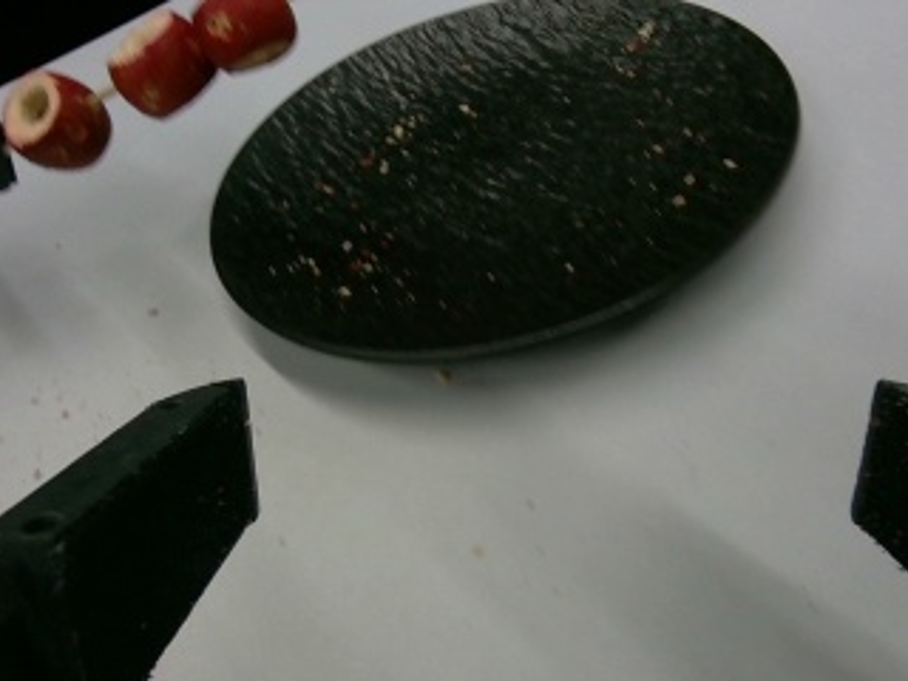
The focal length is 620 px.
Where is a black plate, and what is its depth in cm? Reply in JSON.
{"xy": [523, 163], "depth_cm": 22.7}
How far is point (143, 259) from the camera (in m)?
0.26
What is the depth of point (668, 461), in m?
0.15
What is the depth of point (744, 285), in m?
0.18
